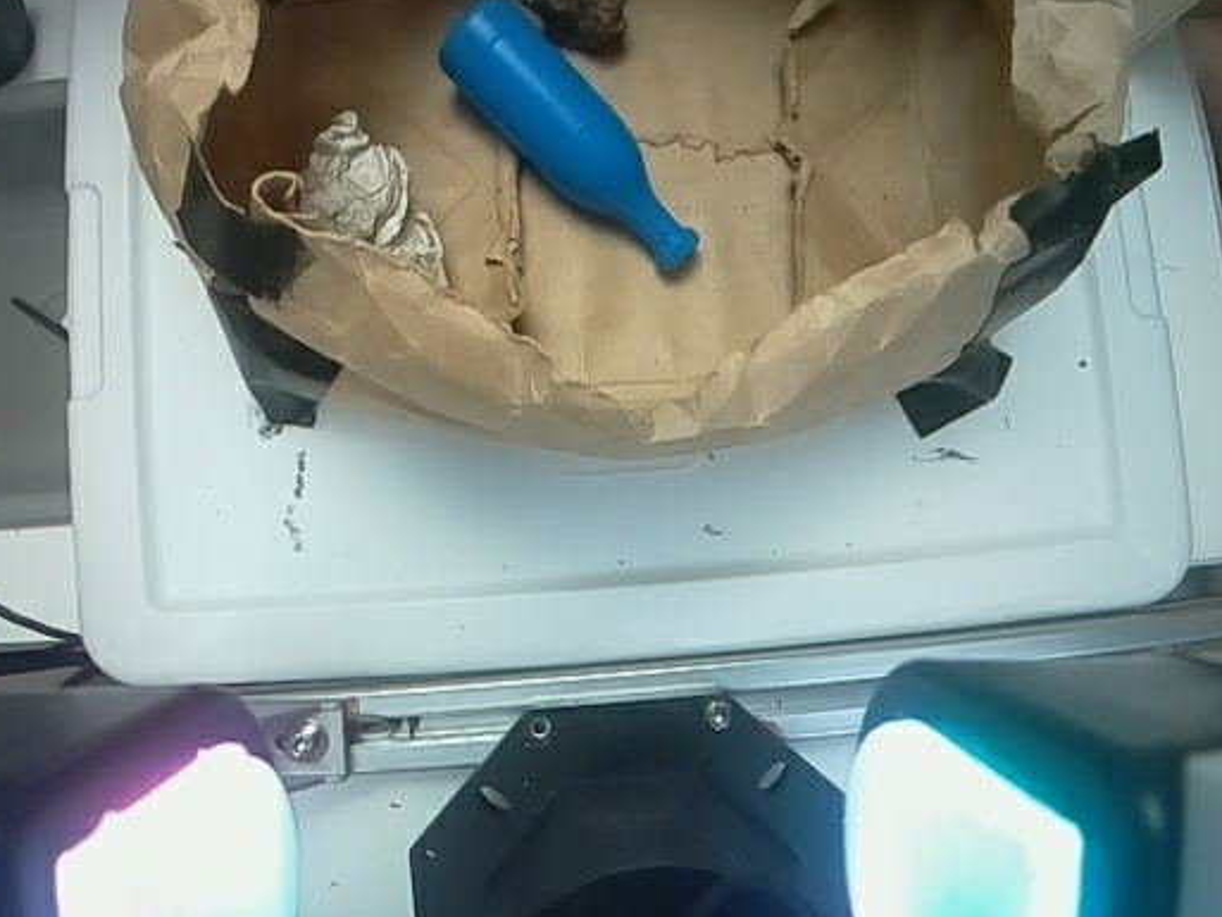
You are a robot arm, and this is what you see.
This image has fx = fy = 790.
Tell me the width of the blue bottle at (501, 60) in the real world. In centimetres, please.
3.2 centimetres.
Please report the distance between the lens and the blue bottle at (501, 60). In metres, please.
0.257 metres.
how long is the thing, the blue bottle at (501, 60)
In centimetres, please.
11.0 centimetres.
